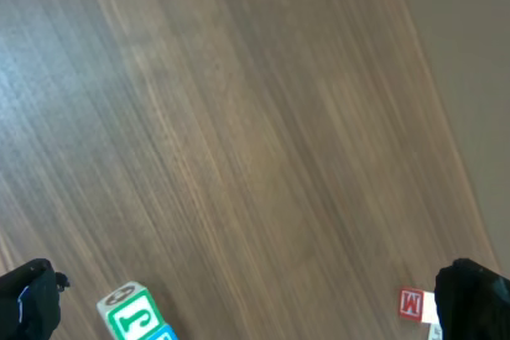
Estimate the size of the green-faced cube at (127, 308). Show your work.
Physical span ≈ 3.8 cm
Edge pixels: (115, 290), (147, 337)
Apparent span = √((147 - 115)² + (337 - 290)²) = 57 px
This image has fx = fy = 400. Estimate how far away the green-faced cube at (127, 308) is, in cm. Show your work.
Distance from the camera = focal length · physical span / apparent span = 400 · 3.8 / 57 = 26.7 cm
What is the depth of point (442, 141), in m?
0.517
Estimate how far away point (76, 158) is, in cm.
28.1
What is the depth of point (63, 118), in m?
0.280
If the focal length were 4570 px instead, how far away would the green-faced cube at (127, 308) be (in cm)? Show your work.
Distance from the camera = focal length · physical span / apparent span = 4570 · 3.8 / 57 = 304.7 cm
